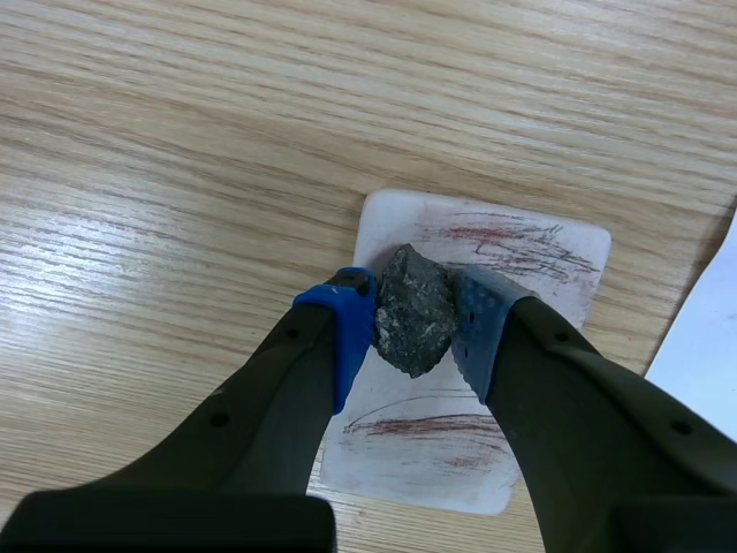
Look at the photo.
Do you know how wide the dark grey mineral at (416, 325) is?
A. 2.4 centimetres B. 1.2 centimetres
A.
